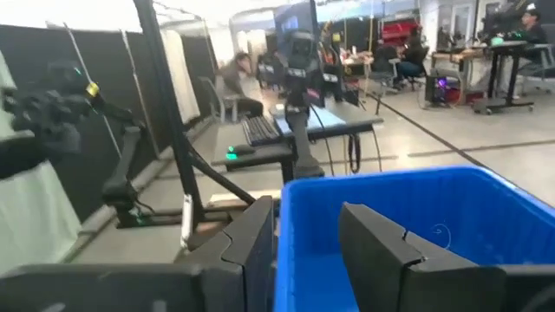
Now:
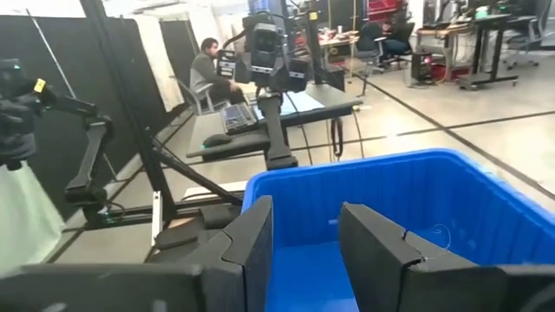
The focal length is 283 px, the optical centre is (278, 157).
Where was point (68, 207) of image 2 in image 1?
[85, 210]
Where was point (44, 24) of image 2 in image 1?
[79, 37]
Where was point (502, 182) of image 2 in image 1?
[531, 198]
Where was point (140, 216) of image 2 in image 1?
[168, 218]
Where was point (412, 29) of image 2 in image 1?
[426, 53]
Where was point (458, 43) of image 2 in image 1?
[473, 68]
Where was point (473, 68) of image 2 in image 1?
[487, 92]
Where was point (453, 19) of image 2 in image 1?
[467, 44]
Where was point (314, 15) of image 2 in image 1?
[337, 35]
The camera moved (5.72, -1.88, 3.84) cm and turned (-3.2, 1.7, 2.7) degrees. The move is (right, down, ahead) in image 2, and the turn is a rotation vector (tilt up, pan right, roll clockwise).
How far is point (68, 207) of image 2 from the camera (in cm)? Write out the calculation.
In image 1: (85, 210)
Lens distortion: small
Corrected for the turn = (85, 210) rotated by (3.2, -1.7, -2.7) degrees = (77, 204)
Parallax in x = 77 - 68 = 9 px, too small to triangulate
Depth by eye ≈ 253.9 cm
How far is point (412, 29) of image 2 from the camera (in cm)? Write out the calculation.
In image 1: (426, 53)
Lens distortion: small
Corrected for the turn = (426, 53) rotated by (3.2, -1.7, -2.7) degrees = (413, 30)
Parallax in x = 413 - 412 = 1 px, too small to triangulate
Depth by eye ≈ 507.7 cm
